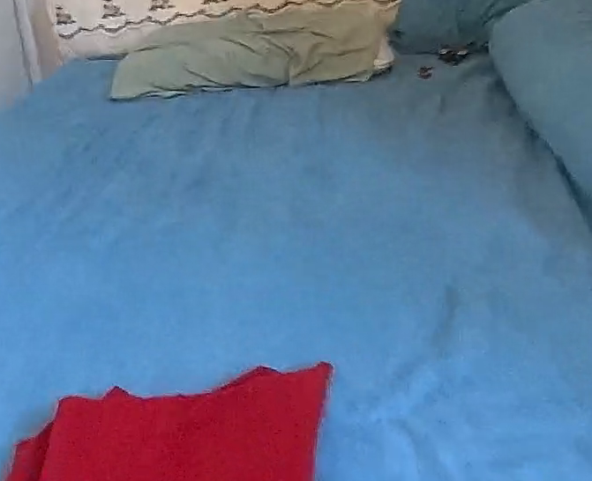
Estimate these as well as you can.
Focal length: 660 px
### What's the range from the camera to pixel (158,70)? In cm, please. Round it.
144

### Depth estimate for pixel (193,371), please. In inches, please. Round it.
22

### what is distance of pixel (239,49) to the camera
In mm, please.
1433

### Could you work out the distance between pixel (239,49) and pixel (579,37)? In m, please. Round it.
0.75

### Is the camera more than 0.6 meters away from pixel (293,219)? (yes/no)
yes

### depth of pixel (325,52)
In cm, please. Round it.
141

